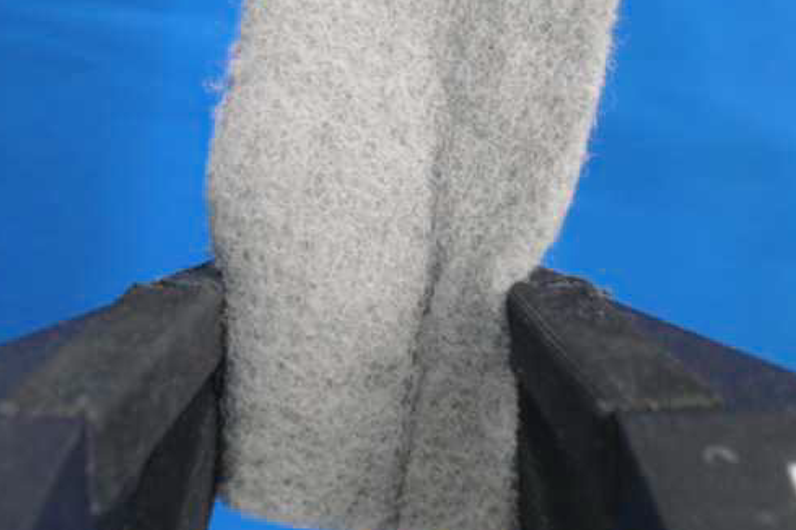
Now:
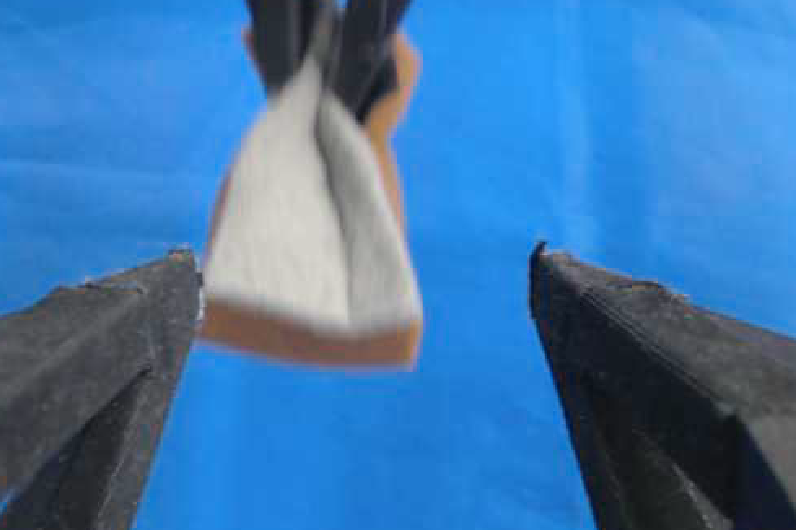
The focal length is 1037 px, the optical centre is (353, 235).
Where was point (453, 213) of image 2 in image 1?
[703, 103]
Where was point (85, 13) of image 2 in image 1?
out of view
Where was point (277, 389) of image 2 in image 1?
hidden
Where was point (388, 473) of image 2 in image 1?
hidden
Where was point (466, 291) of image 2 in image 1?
[714, 218]
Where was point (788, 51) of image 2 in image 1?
out of view
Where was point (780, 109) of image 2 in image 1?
out of view
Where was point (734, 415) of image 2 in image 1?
on the gripper
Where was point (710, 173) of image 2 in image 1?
out of view
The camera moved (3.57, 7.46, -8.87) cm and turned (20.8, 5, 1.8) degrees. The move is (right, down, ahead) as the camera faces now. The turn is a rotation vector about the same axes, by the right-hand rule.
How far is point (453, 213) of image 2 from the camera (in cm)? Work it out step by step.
In image 1: (703, 103)
Lens distortion: small
Corrected for the turn = (703, 103) rotated by (-20.8, -5, -1.8) degrees = (611, 474)
Shift in y = 474 - 213 = 261 px
Pixels from centre = 474 - 235 = 239 px
Depth = (focal length × move down - pixels from centre × move ahead) / shift = (1037 × 7.46 - 239 × (-8.87)) / 261 = (7736.02 - (-2119.93)) / 261 = 9855.95 / 261 = 37.8 cm
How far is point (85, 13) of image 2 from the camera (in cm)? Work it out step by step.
In image 1: out of view, so can't triangulate
Depth ≈ 42.0 cm
